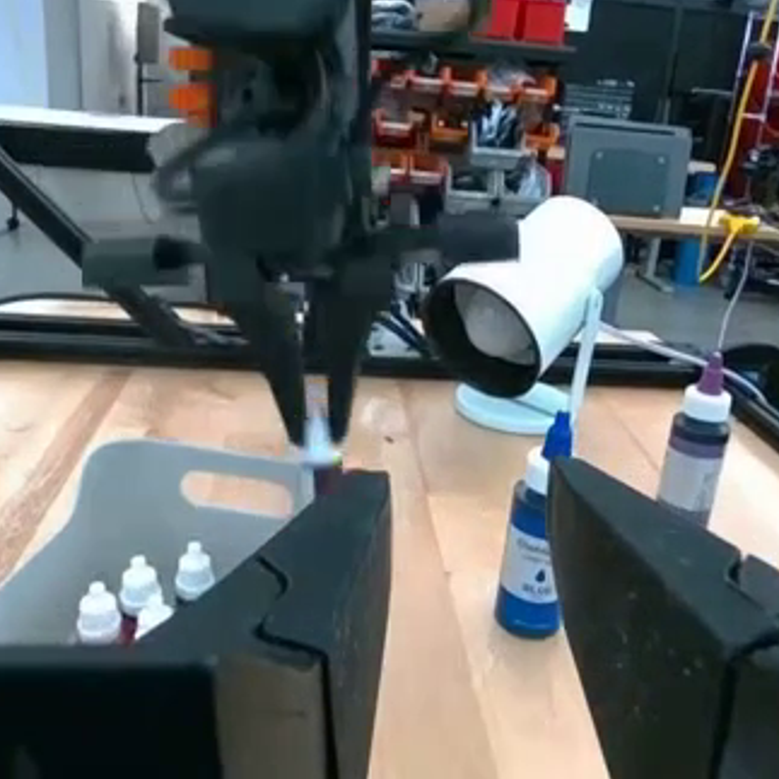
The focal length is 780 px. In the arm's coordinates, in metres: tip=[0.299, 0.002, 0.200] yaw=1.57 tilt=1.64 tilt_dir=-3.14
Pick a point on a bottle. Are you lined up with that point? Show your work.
Bottle: at (526, 613)
Where the gripper would land if it went straight down: below the picture
Gap right in the picture: about 0.064 m
Gap up in the picture: about 0.224 m
Picture right, in the arm's axes = (cos(yaw), sin(yaw)) = (cos(1.57), sin(1.57)) = (0.001, 1.000)
Picture up, in the arm's axes = (-sin(yaw), cos(yaw)) = (-1.000, 0.001)
Move = gap right * picture right + gap up * picture up = 0.064 * (0.001, 1.000) + 0.224 * (-1.000, 0.001) = (-0.224, 0.064) m
Target = tip + move = (0.299, 0.002) + (-0.224, 0.064) = (0.075, 0.066) m
Distance to move = sqrt((-0.224)^2 + 0.064^2) = 0.233 m
Lined up (within 0.02 m)? 0.233 >= 0.02, so no
